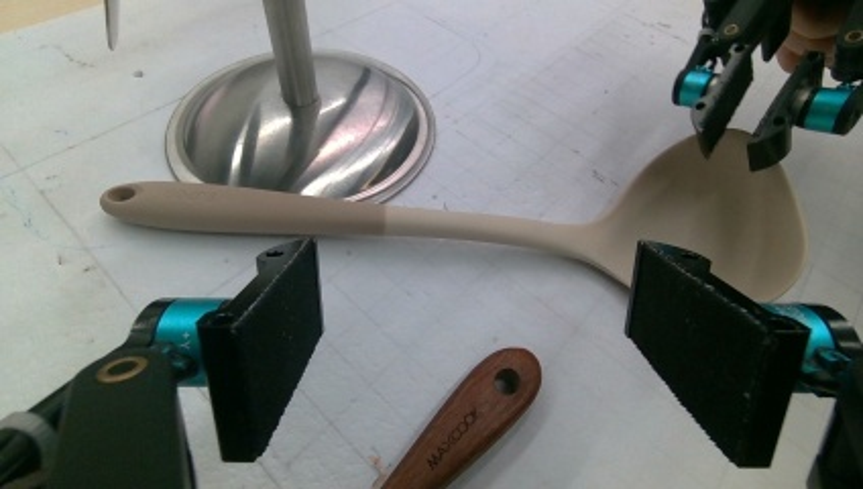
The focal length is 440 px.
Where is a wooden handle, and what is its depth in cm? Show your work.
Location: (489, 402)
Opposite edges: (442, 407), (489, 447)
Apparent size = sqrt((489 - 442)^2 + (447 - 407)^2) = 62 px
Actual size: about 2.1 cm
Depth = focal length * actual size / apparent size = 440 * 2.1 / 62 = 14.9 cm
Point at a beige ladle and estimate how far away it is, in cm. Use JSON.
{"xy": [703, 206], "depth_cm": 21.1}
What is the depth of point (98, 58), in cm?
27.6
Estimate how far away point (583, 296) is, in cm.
20.4
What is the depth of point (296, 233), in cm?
20.6
